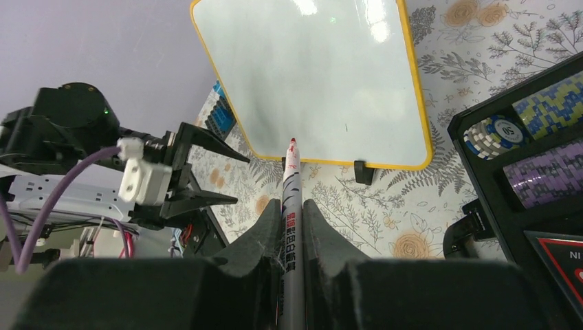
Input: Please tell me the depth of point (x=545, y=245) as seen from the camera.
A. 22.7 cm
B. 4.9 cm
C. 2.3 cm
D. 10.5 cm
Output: A. 22.7 cm
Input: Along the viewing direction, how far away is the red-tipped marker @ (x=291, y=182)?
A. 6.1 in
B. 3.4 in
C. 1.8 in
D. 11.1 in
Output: A. 6.1 in
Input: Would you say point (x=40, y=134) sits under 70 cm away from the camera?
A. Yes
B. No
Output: A. Yes
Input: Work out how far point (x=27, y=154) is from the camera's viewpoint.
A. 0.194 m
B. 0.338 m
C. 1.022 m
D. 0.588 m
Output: B. 0.338 m
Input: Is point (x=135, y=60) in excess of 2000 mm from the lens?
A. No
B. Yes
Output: A. No
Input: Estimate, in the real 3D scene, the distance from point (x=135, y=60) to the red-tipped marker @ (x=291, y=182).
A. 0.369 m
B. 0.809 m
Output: B. 0.809 m
